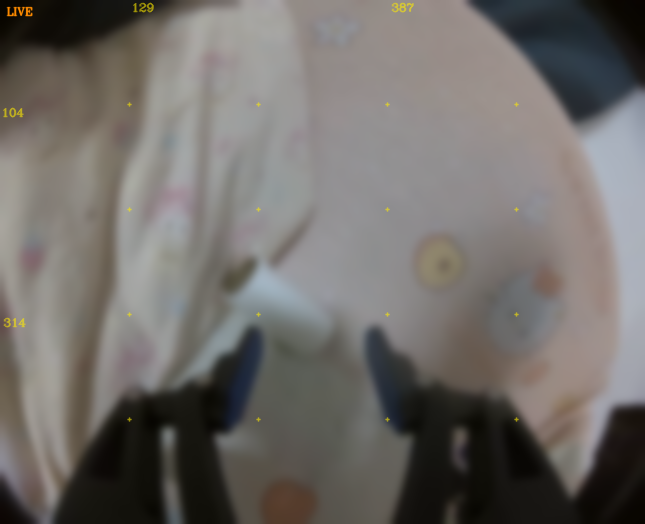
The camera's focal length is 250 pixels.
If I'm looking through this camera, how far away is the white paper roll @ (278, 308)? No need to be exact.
20 centimetres.

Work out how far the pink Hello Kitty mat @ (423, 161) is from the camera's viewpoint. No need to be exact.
21 centimetres.

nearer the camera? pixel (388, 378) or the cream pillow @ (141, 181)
Pixel (388, 378).

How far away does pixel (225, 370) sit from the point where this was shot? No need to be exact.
8 centimetres.

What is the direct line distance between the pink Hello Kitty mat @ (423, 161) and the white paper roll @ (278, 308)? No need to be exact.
19 centimetres.

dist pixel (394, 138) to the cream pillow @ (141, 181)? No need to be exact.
22 centimetres.

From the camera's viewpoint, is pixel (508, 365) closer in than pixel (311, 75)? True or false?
False.

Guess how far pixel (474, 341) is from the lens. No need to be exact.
28 centimetres.

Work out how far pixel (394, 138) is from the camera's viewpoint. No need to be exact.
21 centimetres.

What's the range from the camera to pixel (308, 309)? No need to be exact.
22 centimetres.

